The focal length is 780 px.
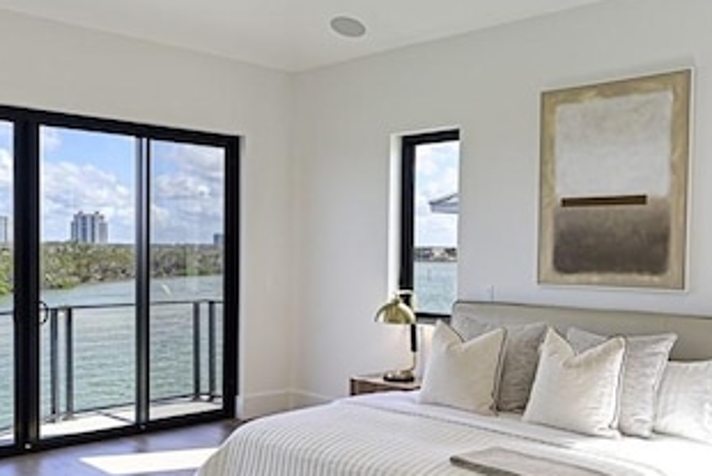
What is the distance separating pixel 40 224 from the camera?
5410 mm

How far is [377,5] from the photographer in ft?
18.5

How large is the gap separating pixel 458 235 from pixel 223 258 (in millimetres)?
2074

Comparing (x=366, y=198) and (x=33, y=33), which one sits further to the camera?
(x=366, y=198)

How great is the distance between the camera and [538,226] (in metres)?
5.31

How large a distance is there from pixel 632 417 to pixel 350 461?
1509 mm

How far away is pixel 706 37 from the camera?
182 inches

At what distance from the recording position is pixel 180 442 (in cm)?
581

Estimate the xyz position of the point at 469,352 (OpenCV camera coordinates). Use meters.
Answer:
(0.65, 0.66, 4.49)

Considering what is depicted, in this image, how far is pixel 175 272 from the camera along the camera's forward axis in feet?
20.6

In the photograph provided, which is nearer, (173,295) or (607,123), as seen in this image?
(607,123)

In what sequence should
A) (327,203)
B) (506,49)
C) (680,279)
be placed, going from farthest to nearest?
(327,203) > (506,49) > (680,279)

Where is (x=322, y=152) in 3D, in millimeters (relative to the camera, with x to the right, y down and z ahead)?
(-296, -727, 6802)

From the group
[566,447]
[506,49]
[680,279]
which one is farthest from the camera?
[506,49]

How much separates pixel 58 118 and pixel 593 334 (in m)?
3.90

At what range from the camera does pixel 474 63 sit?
18.8 ft

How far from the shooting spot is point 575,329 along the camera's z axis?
15.3ft

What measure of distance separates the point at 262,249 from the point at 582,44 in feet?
10.1

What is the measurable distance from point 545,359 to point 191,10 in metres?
3.51

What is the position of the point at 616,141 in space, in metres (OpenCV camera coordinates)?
(1.60, -0.59, 4.95)

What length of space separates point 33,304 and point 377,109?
3015mm

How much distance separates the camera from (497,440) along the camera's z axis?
367cm

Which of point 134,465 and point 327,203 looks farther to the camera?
point 327,203
